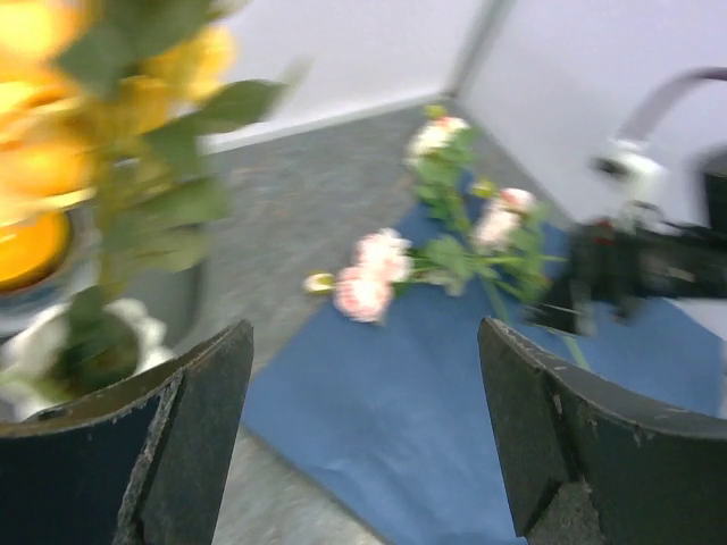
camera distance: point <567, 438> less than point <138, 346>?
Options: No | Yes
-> Yes
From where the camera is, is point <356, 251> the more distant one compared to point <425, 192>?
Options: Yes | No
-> No
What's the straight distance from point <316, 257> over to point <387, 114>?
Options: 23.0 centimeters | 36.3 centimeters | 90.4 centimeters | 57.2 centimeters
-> 36.3 centimeters
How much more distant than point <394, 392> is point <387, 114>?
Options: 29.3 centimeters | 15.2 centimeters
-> 29.3 centimeters
